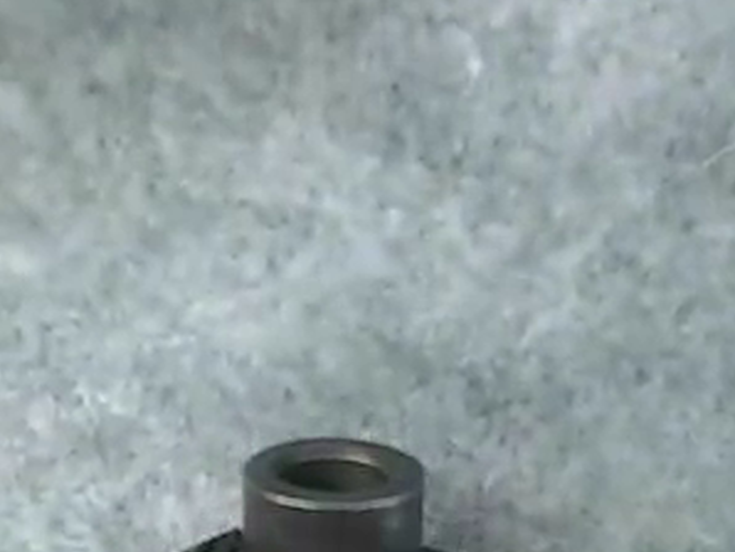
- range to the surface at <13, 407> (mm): 128
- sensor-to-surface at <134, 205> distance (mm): 127
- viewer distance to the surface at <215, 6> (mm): 125
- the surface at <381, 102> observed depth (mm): 126
